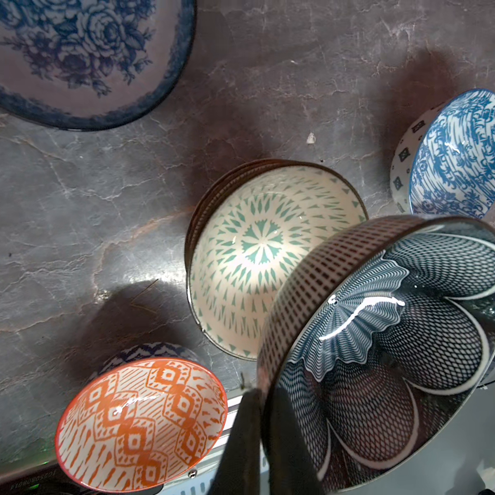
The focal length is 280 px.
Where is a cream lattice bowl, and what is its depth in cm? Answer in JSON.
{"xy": [277, 205], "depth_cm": 19.9}
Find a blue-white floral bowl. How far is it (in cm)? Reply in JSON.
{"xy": [453, 152], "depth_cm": 27.7}
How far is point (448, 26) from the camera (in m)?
0.253
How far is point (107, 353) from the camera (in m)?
0.236
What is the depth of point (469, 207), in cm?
27.2
